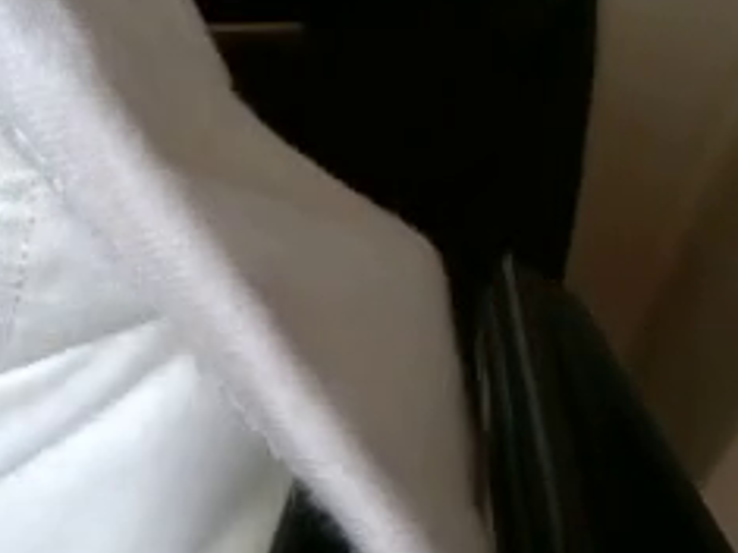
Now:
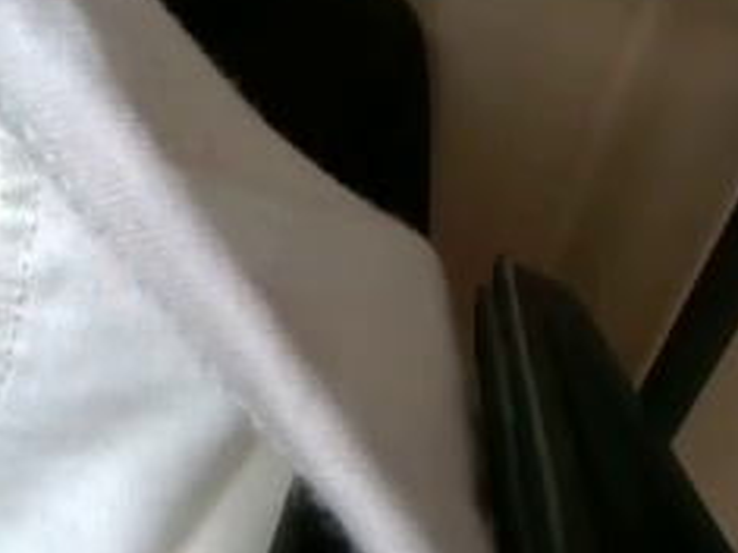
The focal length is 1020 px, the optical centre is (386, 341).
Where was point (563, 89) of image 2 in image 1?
[736, 16]
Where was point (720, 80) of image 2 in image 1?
out of view
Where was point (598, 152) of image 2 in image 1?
out of view
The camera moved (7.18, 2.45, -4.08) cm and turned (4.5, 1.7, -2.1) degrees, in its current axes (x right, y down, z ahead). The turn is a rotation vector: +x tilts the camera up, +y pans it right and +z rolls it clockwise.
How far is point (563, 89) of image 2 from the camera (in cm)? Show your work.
Same point in image 1: (736, 16)
Lens distortion: small
Corrected for the turn = (736, 16) rotated by (-4.5, -1.7, 2.1) degrees = (705, 117)
Shift in x = 705 − 563 = 142 px
Pixels from centre = 705 − 386 = 319 px
Depth = (focal length × move right − pixels from centre × move ahead) / shift = (1020 × 7.18 − 319 × (-4.08)) / 142 = (7323.6 − (-1301.52)) / 142 = 8625.12 / 142 = 60.7 cm
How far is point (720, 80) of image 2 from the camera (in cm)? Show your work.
Same point in image 1: out of view, so can't triangulate
Depth ≈ 52.8 cm
